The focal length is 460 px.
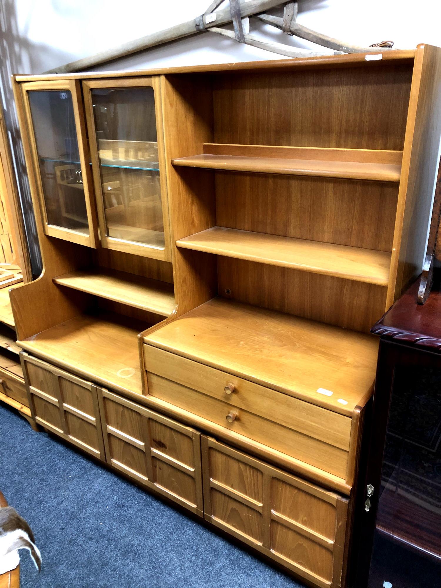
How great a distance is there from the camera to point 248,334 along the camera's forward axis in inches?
64.8

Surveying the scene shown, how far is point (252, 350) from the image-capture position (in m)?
1.54

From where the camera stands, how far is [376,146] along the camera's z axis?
1.40 m

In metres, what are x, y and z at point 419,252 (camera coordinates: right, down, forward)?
(0.63, -0.13, 1.46)

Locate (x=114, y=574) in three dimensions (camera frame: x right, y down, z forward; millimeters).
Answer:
(-379, 1005, 1646)

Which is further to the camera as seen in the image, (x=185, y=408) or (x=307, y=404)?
(x=185, y=408)

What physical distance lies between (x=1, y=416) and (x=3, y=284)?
2.41 feet

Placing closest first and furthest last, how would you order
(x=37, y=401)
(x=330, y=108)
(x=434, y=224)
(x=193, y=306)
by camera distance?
(x=434, y=224), (x=330, y=108), (x=193, y=306), (x=37, y=401)

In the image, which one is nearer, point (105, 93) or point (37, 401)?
point (105, 93)

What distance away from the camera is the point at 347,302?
1.62 meters

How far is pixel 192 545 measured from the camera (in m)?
1.74

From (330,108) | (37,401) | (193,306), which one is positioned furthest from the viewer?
(37,401)

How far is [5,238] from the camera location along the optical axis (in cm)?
269

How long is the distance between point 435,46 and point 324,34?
1.26 feet

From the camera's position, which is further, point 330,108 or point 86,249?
point 86,249

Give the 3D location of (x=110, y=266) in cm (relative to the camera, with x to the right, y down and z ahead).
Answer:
(-56, -14, 233)

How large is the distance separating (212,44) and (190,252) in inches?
29.9

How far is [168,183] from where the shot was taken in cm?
156

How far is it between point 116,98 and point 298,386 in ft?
3.91

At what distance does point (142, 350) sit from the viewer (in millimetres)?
1652

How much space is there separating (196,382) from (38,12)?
1.95 meters

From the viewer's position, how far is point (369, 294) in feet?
5.11

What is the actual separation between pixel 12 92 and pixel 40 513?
7.07ft
